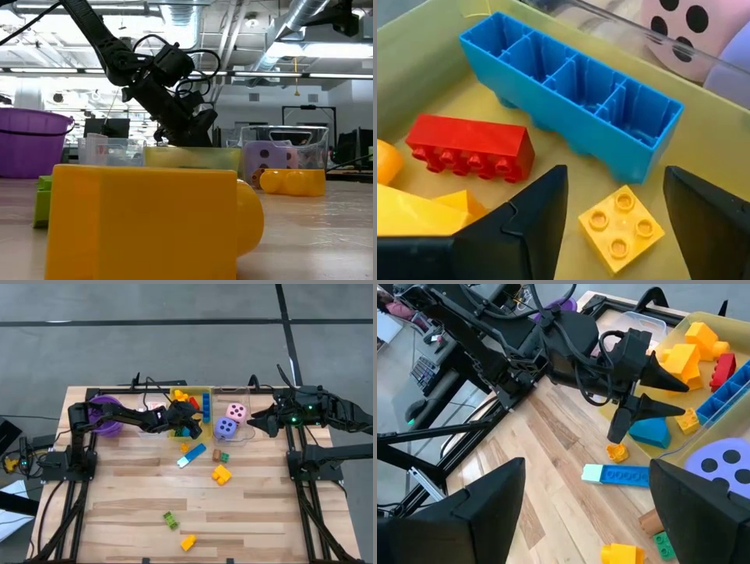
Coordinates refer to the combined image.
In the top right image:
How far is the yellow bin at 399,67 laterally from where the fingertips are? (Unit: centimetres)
It's 12.5cm to the left.

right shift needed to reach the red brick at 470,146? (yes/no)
No

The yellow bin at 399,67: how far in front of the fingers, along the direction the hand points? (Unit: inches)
Close to 2.8in.

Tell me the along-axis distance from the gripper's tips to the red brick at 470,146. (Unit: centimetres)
Approx. 4.0cm.

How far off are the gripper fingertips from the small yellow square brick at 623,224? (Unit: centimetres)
Roughly 4.2cm.

